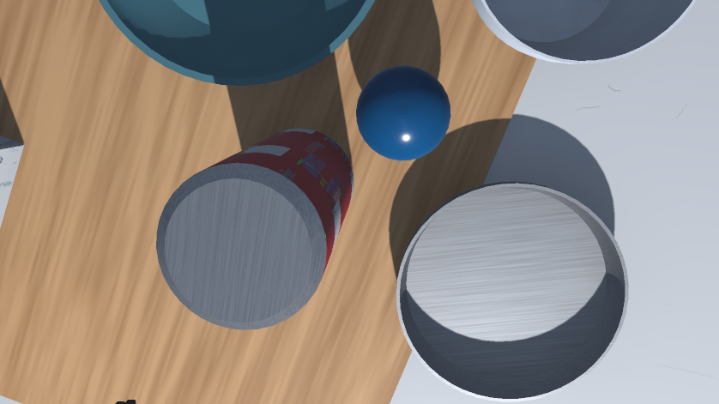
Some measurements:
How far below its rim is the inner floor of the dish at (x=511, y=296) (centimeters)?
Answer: approximately 1.7 centimeters
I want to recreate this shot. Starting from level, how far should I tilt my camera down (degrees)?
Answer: approximately 78°
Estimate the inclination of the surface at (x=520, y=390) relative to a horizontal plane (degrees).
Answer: approximately 83°
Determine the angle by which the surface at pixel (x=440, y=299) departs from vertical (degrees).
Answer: approximately 90°
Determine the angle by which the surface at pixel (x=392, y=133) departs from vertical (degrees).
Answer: approximately 66°
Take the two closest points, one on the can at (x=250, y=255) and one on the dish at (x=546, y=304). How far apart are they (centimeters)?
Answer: approximately 3.4 centimeters
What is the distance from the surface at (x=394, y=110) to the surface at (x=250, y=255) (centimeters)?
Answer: approximately 10.8 centimeters
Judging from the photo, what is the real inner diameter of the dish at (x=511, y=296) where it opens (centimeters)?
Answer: approximately 10.7 centimeters
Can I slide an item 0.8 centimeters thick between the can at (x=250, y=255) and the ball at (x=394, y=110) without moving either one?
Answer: yes
